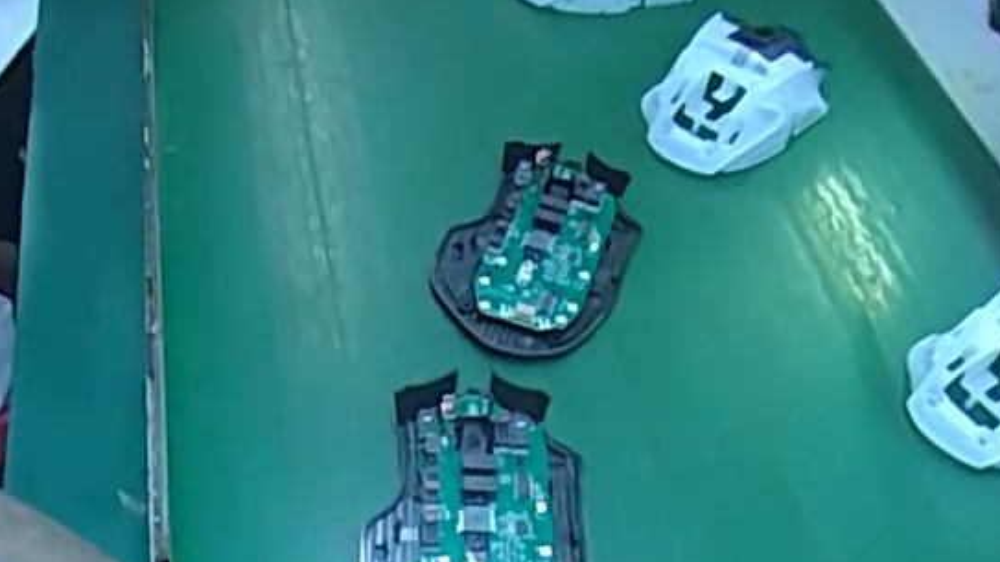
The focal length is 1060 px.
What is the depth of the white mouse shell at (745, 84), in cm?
50.8
